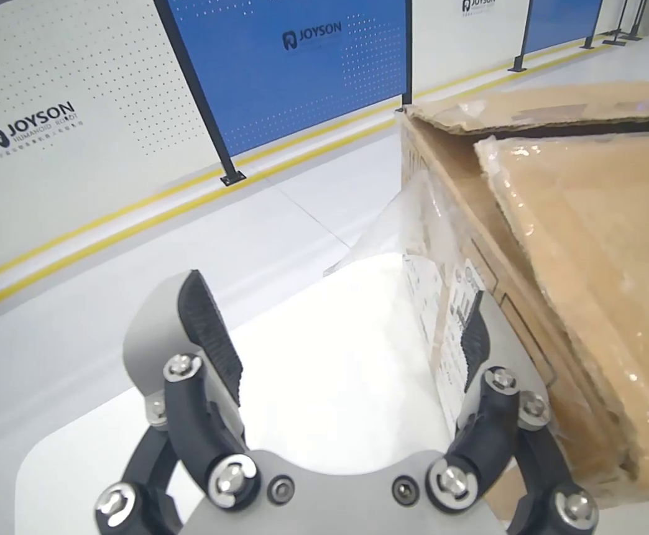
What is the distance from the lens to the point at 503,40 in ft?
8.068

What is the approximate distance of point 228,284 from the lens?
128.6 cm

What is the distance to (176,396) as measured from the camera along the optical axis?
82mm

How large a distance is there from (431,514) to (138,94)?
1968mm

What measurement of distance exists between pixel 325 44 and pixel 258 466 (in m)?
2.255

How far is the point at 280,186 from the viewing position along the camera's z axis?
1813mm

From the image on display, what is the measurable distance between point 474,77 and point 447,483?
10.763ft

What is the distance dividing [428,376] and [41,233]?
2.097 metres

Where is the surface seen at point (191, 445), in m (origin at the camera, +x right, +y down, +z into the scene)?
(-0.034, 0.045, 0.074)

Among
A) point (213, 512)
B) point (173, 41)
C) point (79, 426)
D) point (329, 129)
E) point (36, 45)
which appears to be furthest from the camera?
point (329, 129)

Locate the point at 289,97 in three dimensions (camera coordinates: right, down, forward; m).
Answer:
(-0.220, -1.061, 1.896)

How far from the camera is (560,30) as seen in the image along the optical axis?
2.715m

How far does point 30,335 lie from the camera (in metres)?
1.258

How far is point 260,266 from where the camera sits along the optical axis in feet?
4.357

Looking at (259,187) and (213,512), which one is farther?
(259,187)

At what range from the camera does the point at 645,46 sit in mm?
3065

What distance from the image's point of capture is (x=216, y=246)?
149.2 centimetres

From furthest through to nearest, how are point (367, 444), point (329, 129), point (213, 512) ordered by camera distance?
point (329, 129) > point (367, 444) > point (213, 512)

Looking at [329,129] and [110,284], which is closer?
[110,284]

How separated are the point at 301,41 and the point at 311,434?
2111mm

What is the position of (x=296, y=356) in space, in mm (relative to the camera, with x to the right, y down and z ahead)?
(-26, 83, 275)

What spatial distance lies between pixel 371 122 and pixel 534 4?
1980 millimetres

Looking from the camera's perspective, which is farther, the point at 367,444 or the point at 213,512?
the point at 367,444
